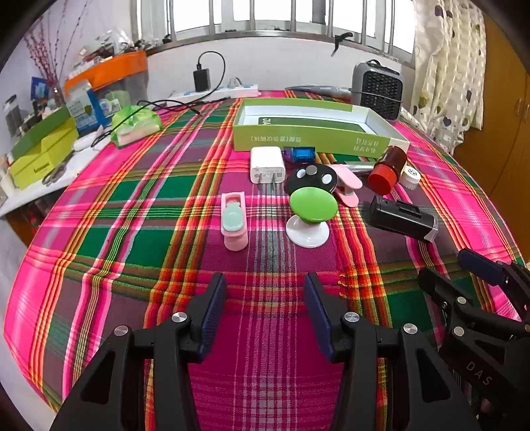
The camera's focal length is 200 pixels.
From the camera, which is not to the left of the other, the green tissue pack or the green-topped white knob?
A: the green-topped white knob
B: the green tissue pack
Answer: A
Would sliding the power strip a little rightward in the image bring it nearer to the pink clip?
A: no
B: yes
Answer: B
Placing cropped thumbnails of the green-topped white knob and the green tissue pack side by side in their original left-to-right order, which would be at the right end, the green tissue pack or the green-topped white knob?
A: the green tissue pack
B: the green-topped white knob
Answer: B
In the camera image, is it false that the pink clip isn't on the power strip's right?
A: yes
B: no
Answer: A
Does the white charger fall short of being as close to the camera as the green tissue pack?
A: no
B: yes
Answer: A
